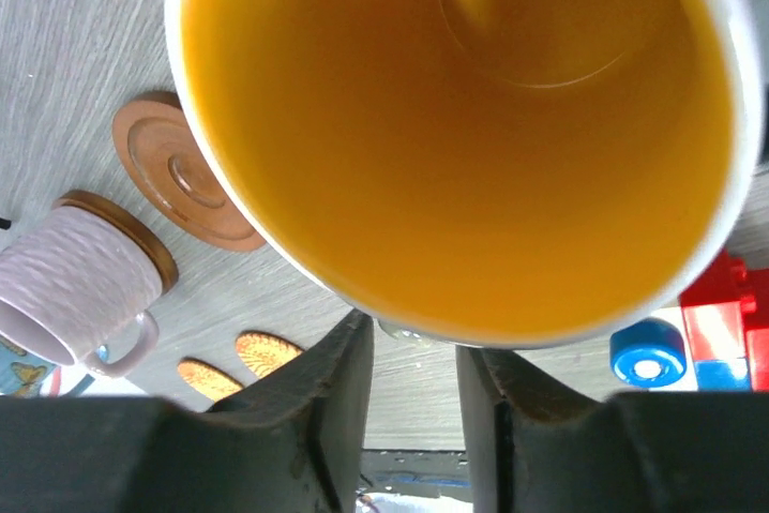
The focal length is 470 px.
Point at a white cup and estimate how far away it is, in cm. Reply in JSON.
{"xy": [73, 283], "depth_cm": 32.3}
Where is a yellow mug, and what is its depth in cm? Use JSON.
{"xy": [483, 155], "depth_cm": 13.1}
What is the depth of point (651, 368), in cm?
17.4
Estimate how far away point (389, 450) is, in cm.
52.1
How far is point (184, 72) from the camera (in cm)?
8.2
